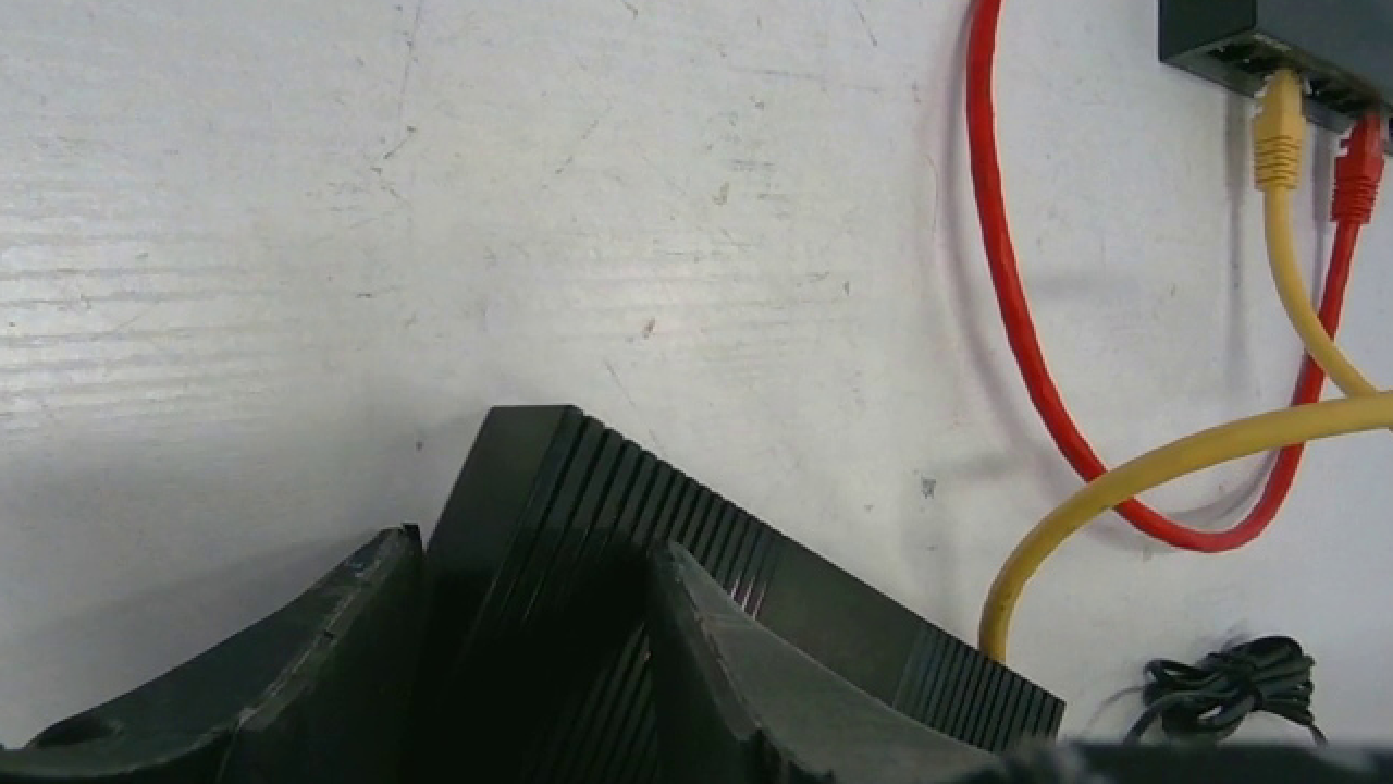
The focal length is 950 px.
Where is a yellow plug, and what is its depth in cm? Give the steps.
Pixel: (1278, 131)
Edge pixels: (1278, 72), (1278, 188)
Apparent span = 188 - 72 = 116 px
Physical span ≈ 3.4 cm
Depth = focal length · physical span / apparent span = 950 · 3.4 / 116 = 27.8 cm
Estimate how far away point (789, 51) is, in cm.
20.1
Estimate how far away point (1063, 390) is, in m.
0.25
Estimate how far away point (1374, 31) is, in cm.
28.4
